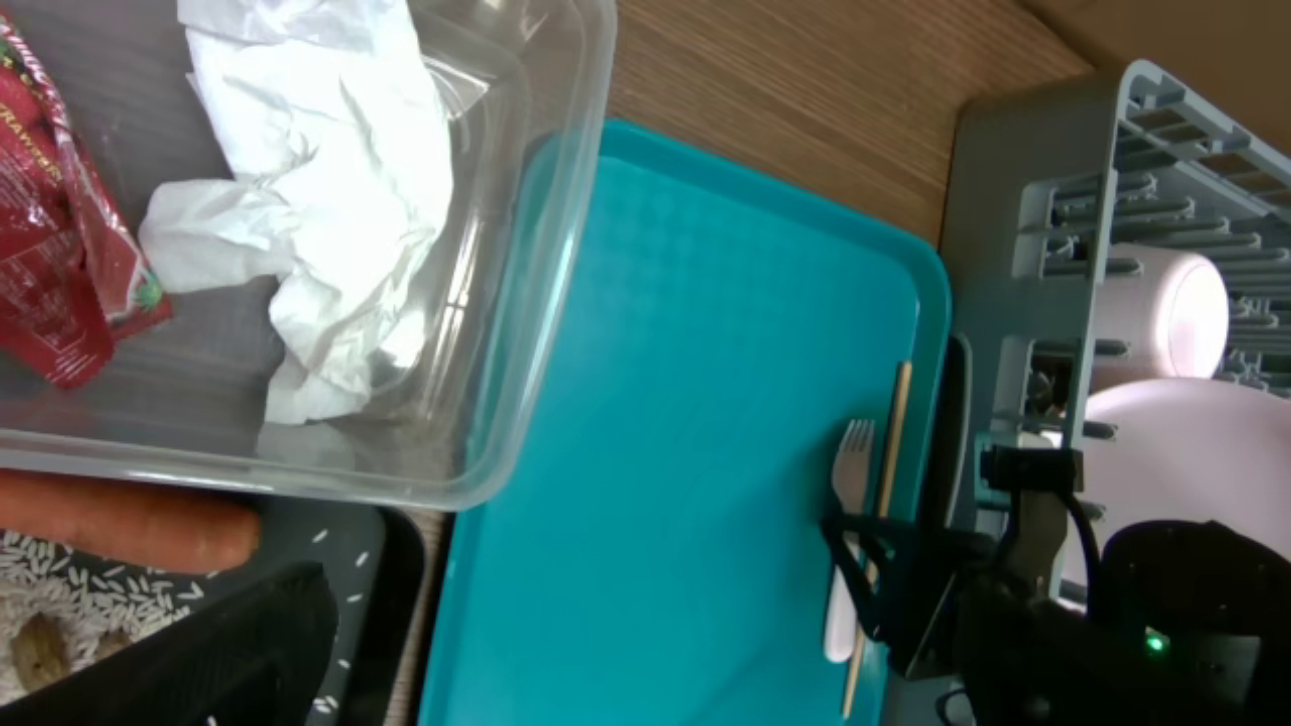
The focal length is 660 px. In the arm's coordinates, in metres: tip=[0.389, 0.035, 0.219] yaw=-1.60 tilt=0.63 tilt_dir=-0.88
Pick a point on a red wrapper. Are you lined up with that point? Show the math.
Red wrapper: pixel (83, 299)
Spot straight below the gripper: (403, 414)
Error right in the image ≈ -0.104 m
Error up in the image ≈ 0.047 m
Image right, in the arm's axes = (cos(yaw), sin(yaw)) = (cos(-1.60), sin(-1.60)) = (-0.029, -1.000)
Image up, in the arm's axes = (-sin(yaw), cos(yaw)) = (1.000, -0.029)
Move = error right × image right + error up × image up = -0.104 × (-0.029, -1.000) + 0.047 × (1.000, -0.029) = (0.050, 0.103) m
New position = tip + move = (0.389, 0.035) + (0.050, 0.103) = (0.439, 0.138) m
Distance to move = √(0.050² + 0.103²) = 0.114 m
Lined up (within 0.02 m)? 0.114 ≥ 0.02, so no
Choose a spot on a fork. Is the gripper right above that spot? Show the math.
Fork: pixel (858, 436)
Spot straight below the gripper: (403, 414)
Error right in the image ≈ 0.279 m
Error up in the image ≈ -0.030 m
Image right, in the arm's axes = (cos(yaw), sin(yaw)) = (cos(-1.60), sin(-1.60)) = (-0.029, -1.000)
Image up, in the arm's axes = (-sin(yaw), cos(yaw)) = (1.000, -0.029)
Move = error right × image right + error up × image up = 0.279 × (-0.029, -1.000) + (-0.030) × (1.000, -0.029) = (-0.038, -0.278) m
New position = tip + move = (0.389, 0.035) + (-0.038, -0.278) = (0.351, -0.243) m
Distance to move = √((-0.038)² + (-0.278)²) = 0.281 m
Lined up (within 0.02 m)? 0.281 ≥ 0.02, so no
